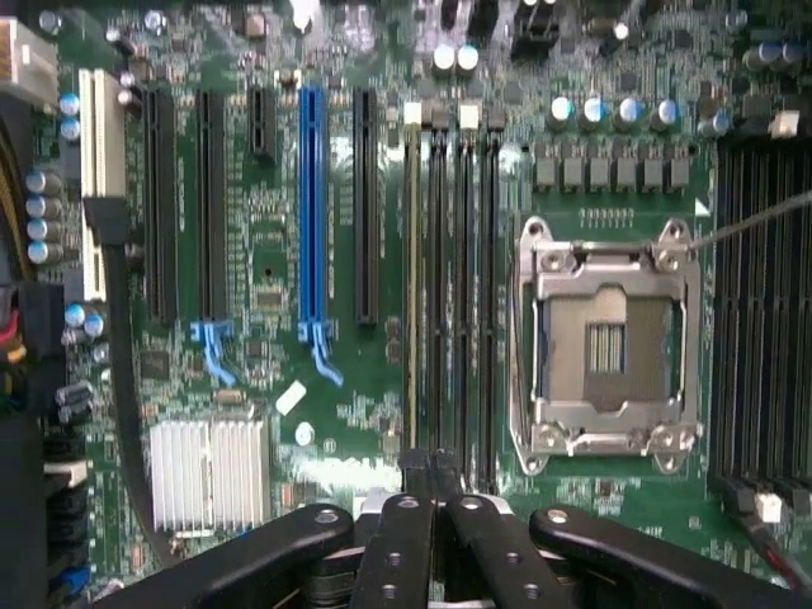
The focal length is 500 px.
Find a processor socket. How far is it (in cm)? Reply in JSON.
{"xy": [604, 314], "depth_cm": 19.8}
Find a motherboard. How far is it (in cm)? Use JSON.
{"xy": [419, 216], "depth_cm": 19.8}
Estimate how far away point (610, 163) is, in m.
0.198
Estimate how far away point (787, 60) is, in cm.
19.0
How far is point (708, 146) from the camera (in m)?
0.198
